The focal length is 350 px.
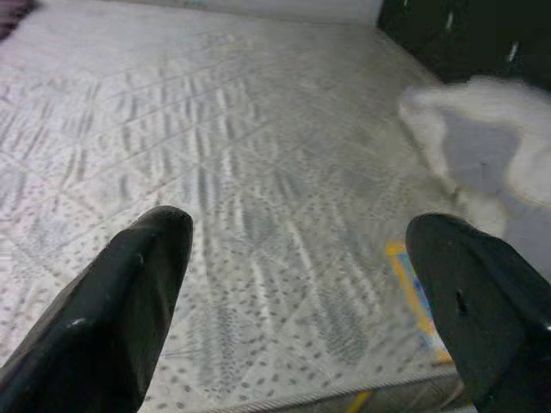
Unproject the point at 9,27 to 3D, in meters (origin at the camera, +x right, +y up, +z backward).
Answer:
(-0.706, 0.472, -0.910)

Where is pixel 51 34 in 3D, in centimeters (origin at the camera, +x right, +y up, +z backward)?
(-61.6, 46.5, -93.2)

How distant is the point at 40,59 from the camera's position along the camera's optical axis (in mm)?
826

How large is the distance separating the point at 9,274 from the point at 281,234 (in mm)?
361

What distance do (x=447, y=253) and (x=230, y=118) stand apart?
28.85 inches

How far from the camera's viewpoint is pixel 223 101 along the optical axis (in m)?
0.822

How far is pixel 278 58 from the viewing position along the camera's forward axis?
106.7cm

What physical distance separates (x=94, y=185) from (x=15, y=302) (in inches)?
8.30

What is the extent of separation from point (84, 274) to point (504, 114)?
2.524ft

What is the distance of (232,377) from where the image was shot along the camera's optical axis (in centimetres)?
38.4

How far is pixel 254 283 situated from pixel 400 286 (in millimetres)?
215

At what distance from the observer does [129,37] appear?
99.8cm

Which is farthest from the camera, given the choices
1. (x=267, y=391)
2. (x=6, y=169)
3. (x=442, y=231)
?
(x=6, y=169)

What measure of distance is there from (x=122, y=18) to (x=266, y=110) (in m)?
0.652

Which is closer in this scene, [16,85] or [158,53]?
[16,85]

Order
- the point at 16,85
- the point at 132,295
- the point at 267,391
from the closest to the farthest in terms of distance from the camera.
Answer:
the point at 132,295 < the point at 267,391 < the point at 16,85

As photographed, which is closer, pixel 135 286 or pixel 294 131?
pixel 135 286

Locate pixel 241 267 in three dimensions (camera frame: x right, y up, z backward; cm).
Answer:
(-5.3, -8.4, -48.9)

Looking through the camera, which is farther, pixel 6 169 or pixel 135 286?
pixel 6 169

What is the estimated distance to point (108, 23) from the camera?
3.429ft

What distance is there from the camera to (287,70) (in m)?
1.014

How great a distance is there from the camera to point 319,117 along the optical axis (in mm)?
843

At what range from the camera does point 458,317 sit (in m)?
0.078
